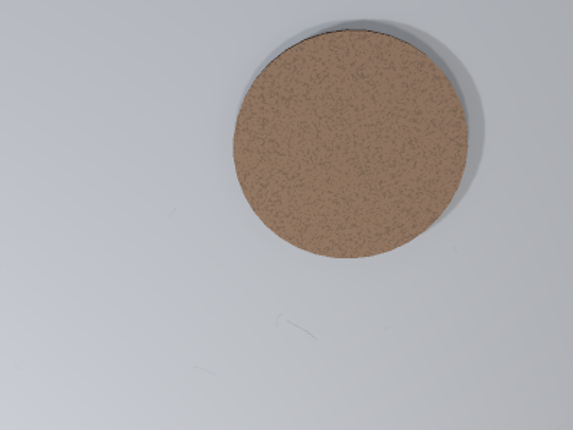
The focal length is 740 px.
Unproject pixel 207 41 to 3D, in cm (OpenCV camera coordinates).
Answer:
(-3.1, -6.8, 29.6)

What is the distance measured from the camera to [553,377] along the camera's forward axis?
34.8cm

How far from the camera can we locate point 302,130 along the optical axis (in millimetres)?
304

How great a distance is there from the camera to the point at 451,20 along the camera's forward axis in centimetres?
29.1

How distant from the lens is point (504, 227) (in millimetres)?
321

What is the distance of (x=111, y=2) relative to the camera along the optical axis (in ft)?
0.957

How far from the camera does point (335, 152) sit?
1.006 ft

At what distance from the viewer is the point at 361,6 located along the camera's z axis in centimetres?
29.0

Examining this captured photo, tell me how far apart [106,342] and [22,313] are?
4.0cm

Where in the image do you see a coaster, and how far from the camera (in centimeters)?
(350, 143), 30.5 centimeters

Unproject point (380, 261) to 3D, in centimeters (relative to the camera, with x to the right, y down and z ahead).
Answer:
(4.2, 2.1, 32.8)

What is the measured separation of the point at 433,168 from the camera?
12.13 inches
